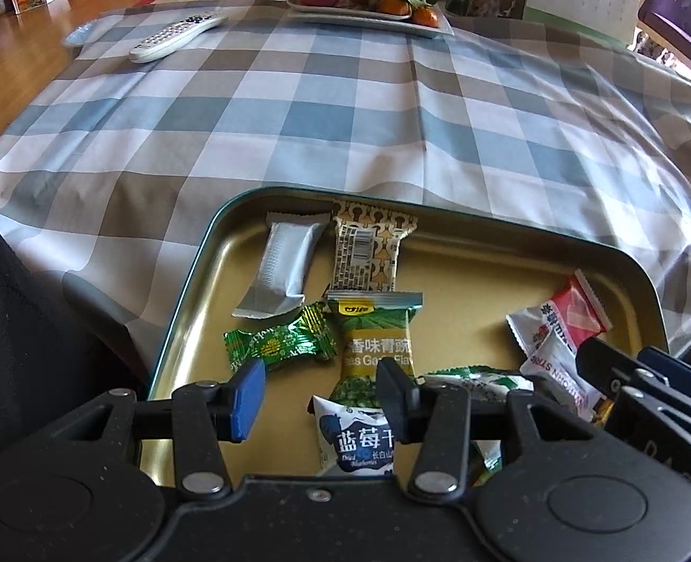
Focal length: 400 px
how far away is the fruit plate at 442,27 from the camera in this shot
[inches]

19.3 in.

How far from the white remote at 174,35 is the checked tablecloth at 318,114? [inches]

10.1 in.

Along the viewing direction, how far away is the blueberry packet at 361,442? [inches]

6.6 in.

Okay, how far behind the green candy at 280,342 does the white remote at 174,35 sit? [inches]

8.2 in.

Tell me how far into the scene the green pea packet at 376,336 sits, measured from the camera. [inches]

7.9 in.

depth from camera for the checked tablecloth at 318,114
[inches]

14.0 in.

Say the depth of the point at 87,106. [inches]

13.8 in.

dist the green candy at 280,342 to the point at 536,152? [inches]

12.9 in.

